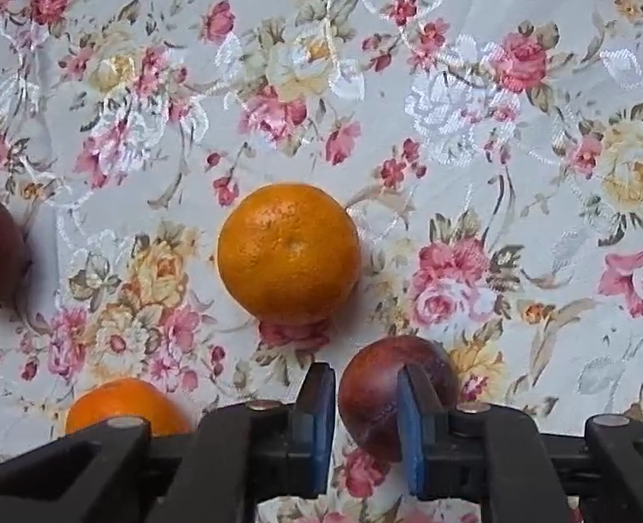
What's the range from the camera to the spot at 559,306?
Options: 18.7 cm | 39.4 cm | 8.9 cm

18.7 cm

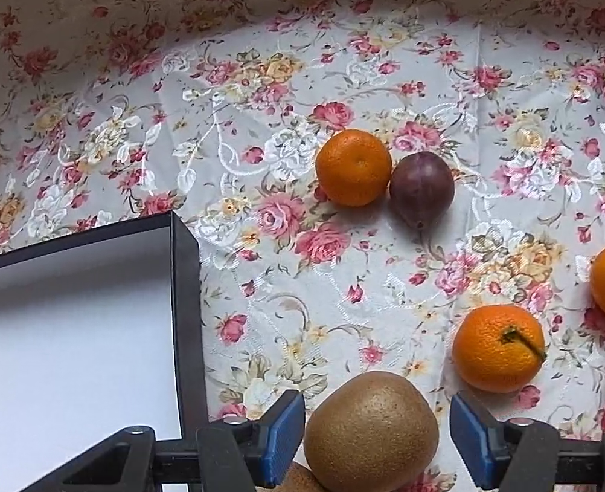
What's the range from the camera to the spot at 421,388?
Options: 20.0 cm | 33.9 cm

20.0 cm

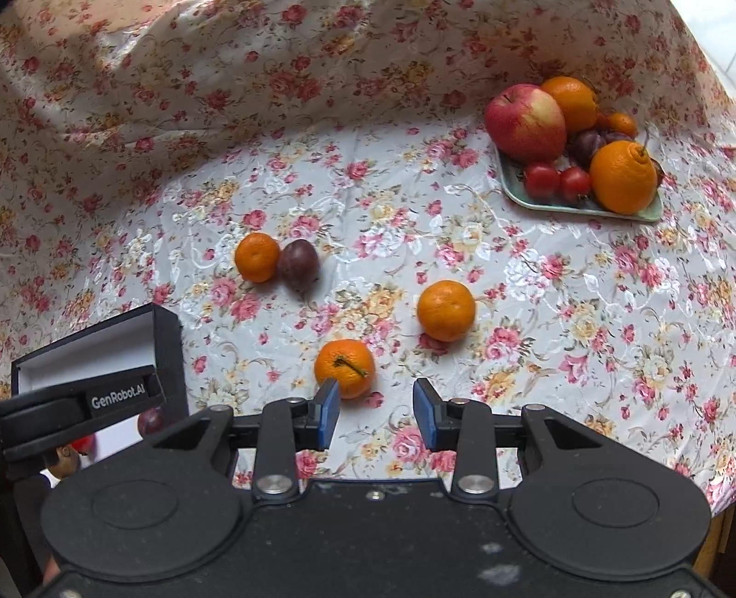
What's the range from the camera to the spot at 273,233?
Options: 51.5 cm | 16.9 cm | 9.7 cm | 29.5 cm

29.5 cm

